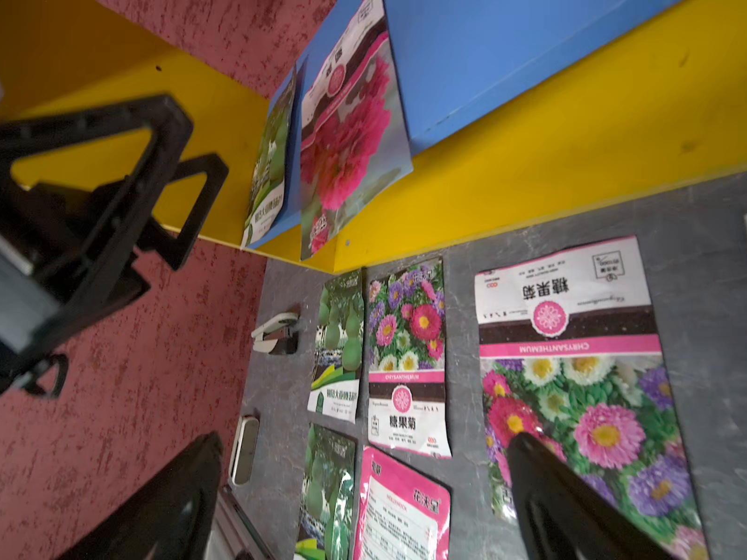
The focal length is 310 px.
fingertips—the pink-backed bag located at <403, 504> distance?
The straight-line distance between the gripper tips and the pink-backed bag located at <403, 504> is 0.250 meters.
